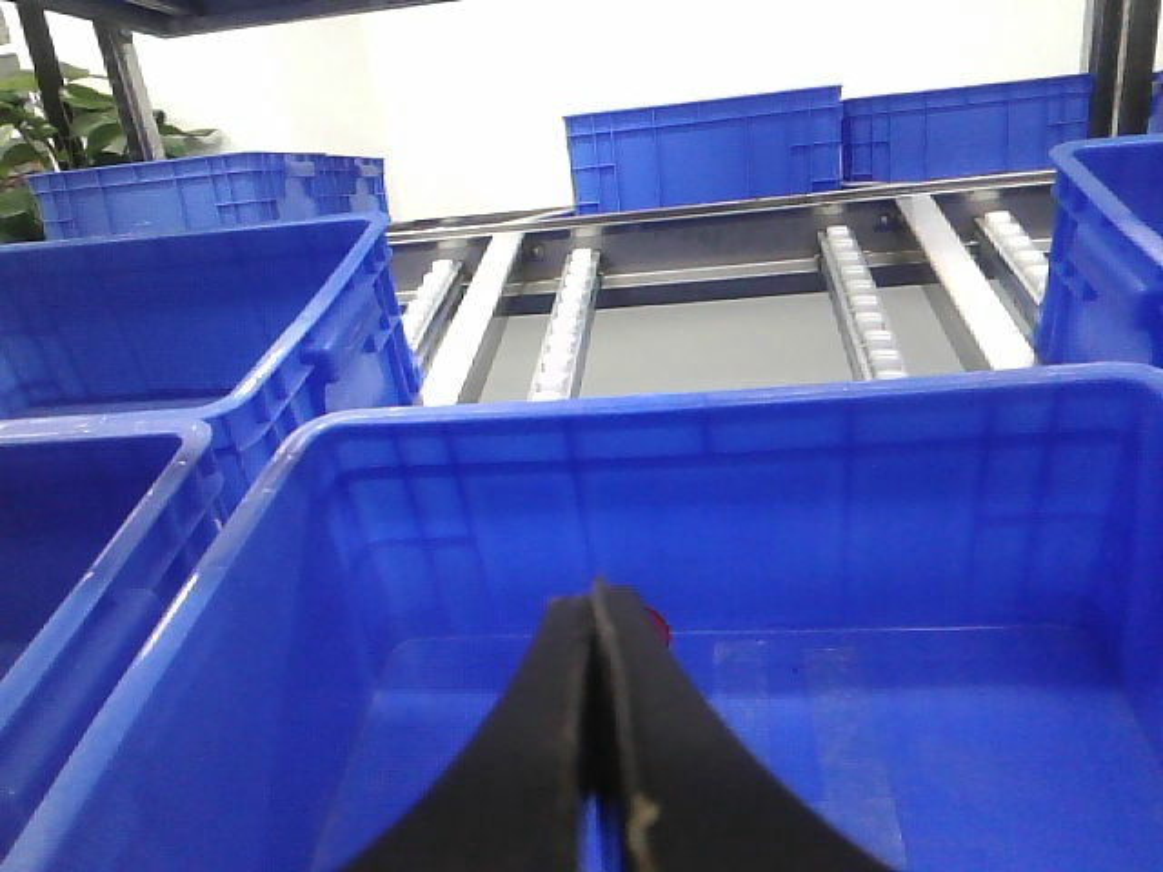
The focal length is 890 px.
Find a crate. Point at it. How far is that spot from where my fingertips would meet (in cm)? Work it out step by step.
Where the fingertips would meet: at (593, 658), depth ≈ 11.7 cm
Crate: at (765, 144), depth ≈ 131.2 cm
Ahead = object depth - fingertip depth = 131.2 - 11.7 = 119.5 cm
Right of the fingertips ≈ 26.0 cm
Down from the fingertips ≈ -43.2 cm
Distance = sqrt(ahead^2 + right^2 + down^2) = sqrt(119.5^2 + 26.0^2 + (-43.2)^2) = 129.7 cm
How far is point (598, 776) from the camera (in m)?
0.097
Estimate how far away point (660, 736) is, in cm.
8.0
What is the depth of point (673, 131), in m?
1.317
